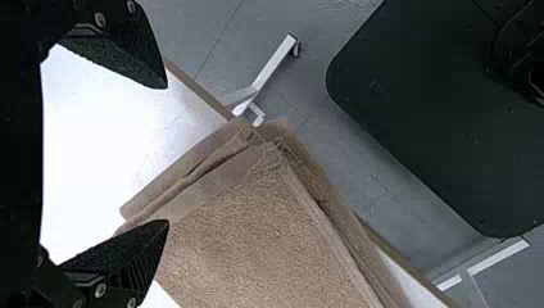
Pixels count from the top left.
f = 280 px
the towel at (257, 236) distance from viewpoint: 22 centimeters.
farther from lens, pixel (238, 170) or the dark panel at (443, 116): The dark panel at (443, 116).
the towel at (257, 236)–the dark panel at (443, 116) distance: 55 centimeters.
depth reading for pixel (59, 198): 27 centimeters.
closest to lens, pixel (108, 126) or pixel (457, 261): Pixel (108, 126).
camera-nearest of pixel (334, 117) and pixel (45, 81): Pixel (45, 81).
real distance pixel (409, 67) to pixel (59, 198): 63 centimeters.
